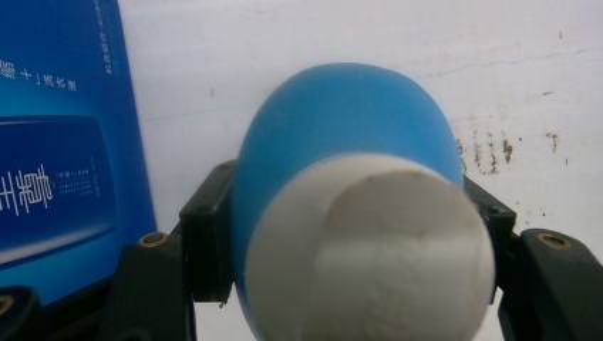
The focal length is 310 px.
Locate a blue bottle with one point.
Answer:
[342, 121]

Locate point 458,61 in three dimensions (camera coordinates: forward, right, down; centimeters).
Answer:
(21.6, 11.0, -7.7)

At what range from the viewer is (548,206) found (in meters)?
0.225

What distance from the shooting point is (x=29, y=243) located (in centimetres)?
12.9

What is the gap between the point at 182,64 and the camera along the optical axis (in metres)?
0.222

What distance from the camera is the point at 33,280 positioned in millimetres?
130

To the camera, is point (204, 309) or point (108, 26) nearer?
point (108, 26)

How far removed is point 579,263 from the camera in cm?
6.6

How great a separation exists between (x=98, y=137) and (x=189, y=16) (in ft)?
0.345

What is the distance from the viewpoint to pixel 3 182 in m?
0.122

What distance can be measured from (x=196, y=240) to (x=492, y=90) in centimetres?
22.7

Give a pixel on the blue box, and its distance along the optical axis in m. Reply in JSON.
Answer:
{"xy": [64, 142], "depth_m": 0.154}

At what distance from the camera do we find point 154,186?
23.2cm

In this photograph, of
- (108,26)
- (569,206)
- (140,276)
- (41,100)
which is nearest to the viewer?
(140,276)

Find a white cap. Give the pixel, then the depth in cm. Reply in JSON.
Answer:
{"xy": [370, 249], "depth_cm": 5.7}

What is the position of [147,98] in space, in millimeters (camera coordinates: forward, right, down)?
(225, -113, -53)

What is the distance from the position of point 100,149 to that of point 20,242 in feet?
0.224

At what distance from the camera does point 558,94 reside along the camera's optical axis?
0.709ft

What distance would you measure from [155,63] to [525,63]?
26.3cm
